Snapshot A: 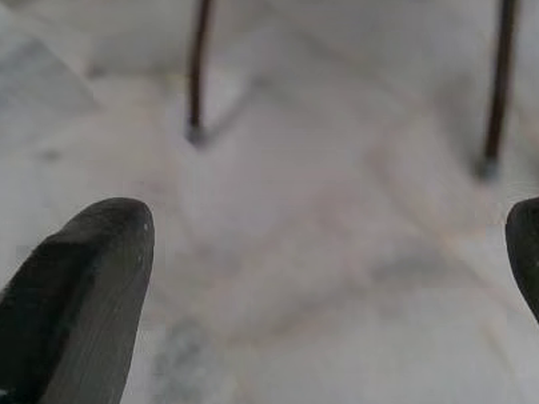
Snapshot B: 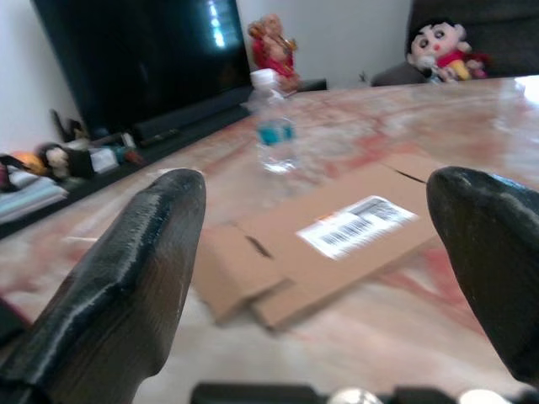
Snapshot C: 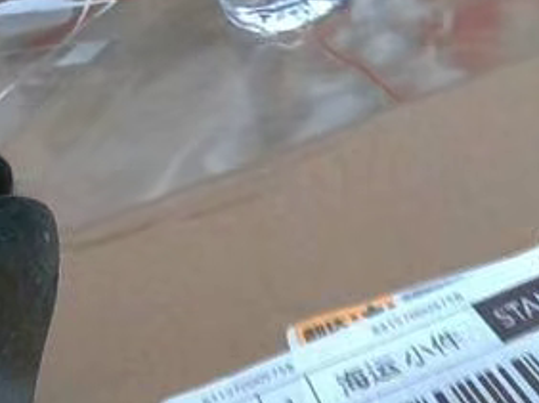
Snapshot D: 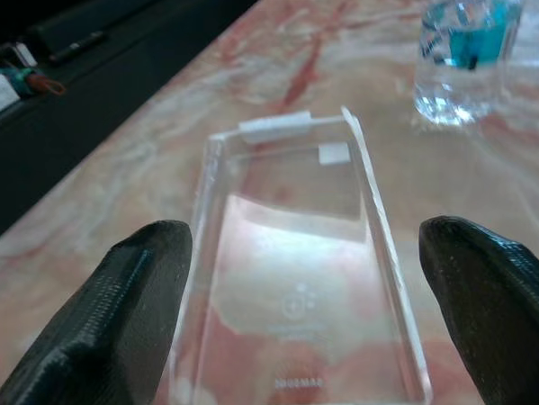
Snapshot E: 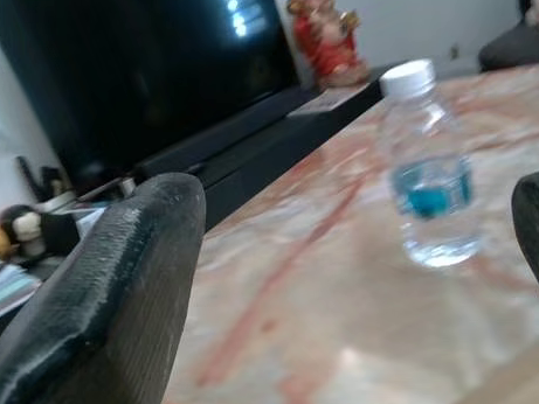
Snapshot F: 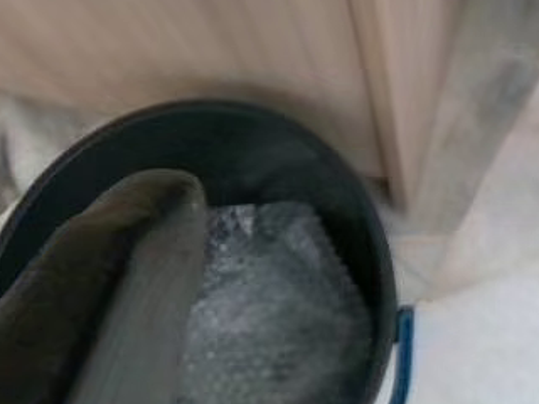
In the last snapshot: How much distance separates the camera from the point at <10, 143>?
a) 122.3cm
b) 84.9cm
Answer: b
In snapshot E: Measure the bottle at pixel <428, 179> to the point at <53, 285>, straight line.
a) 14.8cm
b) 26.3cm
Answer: b
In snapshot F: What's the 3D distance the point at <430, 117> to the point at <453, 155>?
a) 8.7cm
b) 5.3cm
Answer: b
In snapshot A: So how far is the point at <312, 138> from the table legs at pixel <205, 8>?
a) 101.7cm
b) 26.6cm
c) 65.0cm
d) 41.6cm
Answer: b
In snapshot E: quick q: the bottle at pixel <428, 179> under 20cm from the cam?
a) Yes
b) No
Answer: b
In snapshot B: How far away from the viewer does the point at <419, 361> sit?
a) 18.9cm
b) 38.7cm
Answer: a
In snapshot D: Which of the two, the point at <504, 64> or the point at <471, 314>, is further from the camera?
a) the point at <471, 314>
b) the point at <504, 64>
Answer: b
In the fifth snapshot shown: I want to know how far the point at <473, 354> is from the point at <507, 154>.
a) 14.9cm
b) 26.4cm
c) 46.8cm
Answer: b
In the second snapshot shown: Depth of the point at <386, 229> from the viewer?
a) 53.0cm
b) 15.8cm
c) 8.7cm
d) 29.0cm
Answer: d
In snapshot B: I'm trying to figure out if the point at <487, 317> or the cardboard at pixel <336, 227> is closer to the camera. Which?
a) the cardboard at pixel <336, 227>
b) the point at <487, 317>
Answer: b
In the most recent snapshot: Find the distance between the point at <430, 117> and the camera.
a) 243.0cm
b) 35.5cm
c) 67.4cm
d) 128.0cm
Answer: c
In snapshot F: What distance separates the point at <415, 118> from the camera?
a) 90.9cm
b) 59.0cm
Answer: b
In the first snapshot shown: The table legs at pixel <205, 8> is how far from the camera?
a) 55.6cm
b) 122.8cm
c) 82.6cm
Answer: c
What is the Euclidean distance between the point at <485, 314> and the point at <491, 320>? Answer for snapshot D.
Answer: 0.2cm
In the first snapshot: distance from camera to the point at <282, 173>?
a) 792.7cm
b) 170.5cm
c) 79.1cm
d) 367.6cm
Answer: c
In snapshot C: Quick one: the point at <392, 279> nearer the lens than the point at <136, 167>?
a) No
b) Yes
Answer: b
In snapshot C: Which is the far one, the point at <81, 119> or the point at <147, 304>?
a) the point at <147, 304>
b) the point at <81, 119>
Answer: b
